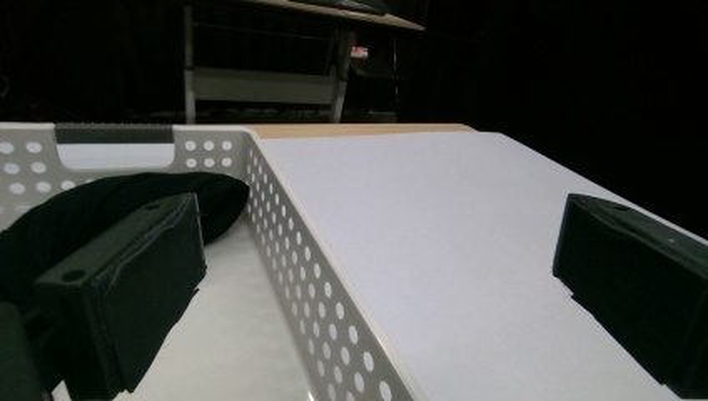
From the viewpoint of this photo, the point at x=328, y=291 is 20 centimetres away.
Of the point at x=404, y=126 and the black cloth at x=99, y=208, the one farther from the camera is the point at x=404, y=126.
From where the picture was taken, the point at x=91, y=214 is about 22 centimetres away.
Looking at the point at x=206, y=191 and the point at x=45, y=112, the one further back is the point at x=45, y=112.
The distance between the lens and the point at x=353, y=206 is 40 centimetres.
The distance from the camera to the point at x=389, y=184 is 46 centimetres.
